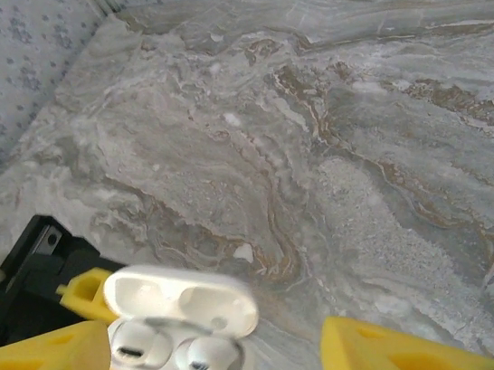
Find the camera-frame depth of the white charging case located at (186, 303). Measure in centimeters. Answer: 12.6 centimeters
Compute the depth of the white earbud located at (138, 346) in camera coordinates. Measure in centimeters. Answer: 12.3 centimeters
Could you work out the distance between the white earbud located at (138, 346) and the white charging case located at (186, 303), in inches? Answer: 0.9 inches
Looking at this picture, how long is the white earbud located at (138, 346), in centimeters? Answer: 2.1 centimeters
